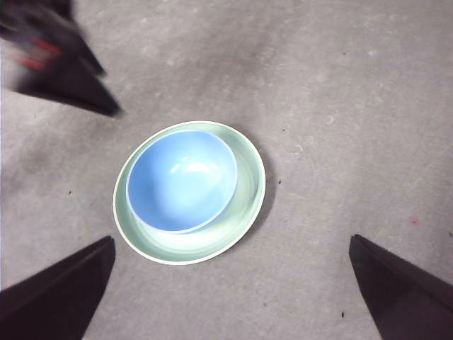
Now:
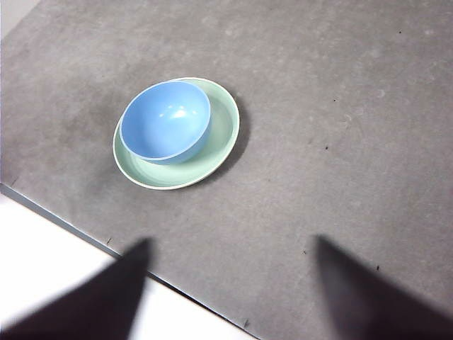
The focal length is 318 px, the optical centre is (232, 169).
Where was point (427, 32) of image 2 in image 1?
[370, 53]
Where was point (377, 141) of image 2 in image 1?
[330, 171]
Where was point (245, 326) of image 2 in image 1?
out of view
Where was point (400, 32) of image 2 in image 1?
[344, 54]
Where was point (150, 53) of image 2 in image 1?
hidden
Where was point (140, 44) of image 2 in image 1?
hidden
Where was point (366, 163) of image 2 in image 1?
[321, 196]
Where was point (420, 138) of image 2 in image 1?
[373, 165]
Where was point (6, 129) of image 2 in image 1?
out of view
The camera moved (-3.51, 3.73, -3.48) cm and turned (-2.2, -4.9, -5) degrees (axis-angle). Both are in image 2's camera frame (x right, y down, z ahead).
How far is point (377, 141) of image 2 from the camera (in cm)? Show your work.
In image 1: (330, 171)
Lens distortion: small
Corrected for the turn = (330, 171) rotated by (2.2, 4.9, 5) degrees = (361, 169)
Parallax in y = 169 - 141 = 28 px
Pixels from centre = 169 - 169 = 0 px
Depth = (focal length * move down - pixels from centre * move ahead) / parallax = (318 * 3.73 - 0 * (-3.48)) / 28 = (1186.14 - 0) / 28 = 1186.14 / 28 = 42.4 cm
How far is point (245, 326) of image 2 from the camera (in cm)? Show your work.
In image 1: out of view, so can't triangulate
Depth ≈ 36.5 cm
